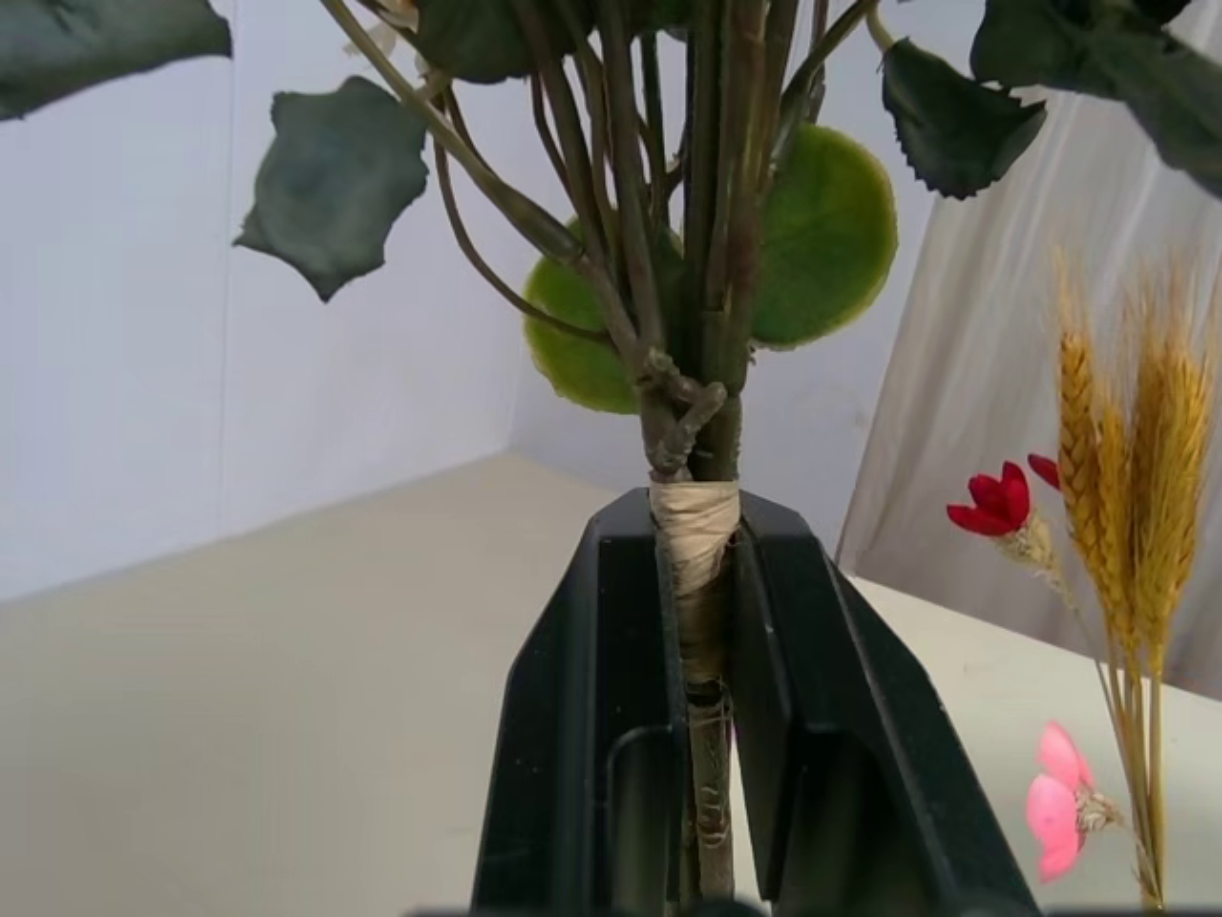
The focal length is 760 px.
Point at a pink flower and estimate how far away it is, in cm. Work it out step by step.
Location: (1062, 793)
Edges: (1048, 727), (1078, 856)
Apparent size = sqrt((1078 - 1048)^2 + (856 - 727)^2) = 132 px
Physical size: about 3.8 cm
Distance = focal length * physical size / apparent size = 760 * 3.8 / 132 = 21.9 cm
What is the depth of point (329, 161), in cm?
9.8
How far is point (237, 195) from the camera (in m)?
0.52
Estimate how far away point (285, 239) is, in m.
0.10
